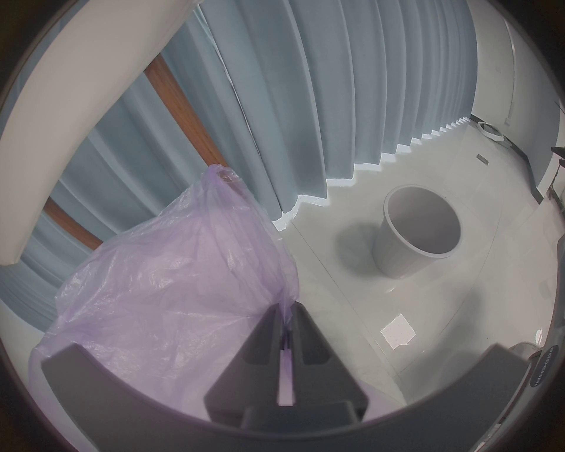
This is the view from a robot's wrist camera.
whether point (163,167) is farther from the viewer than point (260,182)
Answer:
no
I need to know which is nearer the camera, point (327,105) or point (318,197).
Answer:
It's point (327,105).
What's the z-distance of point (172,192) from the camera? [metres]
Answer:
0.410 m from the camera.
